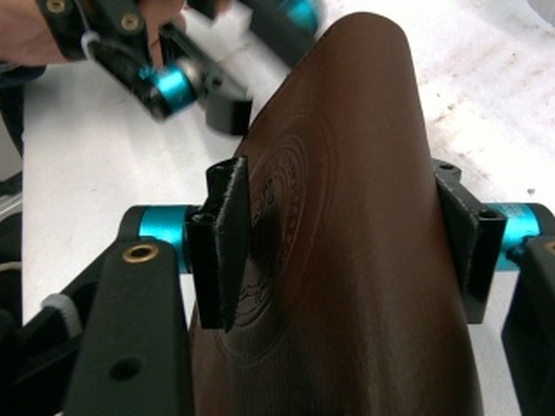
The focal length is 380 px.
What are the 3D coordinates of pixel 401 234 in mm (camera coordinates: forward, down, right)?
(65, 5, 22)

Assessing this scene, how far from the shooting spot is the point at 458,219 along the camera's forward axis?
0.237ft

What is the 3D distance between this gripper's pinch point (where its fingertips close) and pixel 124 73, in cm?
8.6

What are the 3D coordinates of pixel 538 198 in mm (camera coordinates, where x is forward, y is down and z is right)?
(118, -3, 85)

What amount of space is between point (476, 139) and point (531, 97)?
0.028 meters

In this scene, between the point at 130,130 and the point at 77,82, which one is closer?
the point at 130,130

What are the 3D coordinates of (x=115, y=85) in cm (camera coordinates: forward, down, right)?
(26.2, -8.3, -11.0)

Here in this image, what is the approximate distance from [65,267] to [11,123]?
183 mm

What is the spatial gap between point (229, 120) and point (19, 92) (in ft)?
0.888

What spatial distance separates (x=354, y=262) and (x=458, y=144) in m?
0.099

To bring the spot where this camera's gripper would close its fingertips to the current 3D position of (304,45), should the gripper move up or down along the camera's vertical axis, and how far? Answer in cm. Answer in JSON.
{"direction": "up", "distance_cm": 7.0}

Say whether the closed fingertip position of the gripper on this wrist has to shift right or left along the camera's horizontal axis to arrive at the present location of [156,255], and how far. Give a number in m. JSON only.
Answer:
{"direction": "left", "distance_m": 0.036}

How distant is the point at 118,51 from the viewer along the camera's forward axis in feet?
0.430

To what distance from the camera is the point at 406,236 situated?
0.065m

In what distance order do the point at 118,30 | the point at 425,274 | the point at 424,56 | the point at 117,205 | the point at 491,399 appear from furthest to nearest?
the point at 117,205 → the point at 424,56 → the point at 118,30 → the point at 491,399 → the point at 425,274

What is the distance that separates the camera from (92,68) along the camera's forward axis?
0.290 metres

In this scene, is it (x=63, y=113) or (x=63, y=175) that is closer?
(x=63, y=175)

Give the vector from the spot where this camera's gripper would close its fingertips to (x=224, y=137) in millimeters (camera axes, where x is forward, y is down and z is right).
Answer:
(79, -42, -42)

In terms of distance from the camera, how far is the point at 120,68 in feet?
0.426

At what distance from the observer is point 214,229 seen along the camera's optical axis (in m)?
0.071

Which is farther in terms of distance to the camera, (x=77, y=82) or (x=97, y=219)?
(x=77, y=82)

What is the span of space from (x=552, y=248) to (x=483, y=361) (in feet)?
0.174

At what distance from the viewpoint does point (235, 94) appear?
0.409 feet

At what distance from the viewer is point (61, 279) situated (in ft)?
0.591

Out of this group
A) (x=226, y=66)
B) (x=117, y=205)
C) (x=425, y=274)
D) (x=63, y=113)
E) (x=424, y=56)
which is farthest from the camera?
(x=63, y=113)

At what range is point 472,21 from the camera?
171mm

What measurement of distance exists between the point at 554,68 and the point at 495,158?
0.164ft
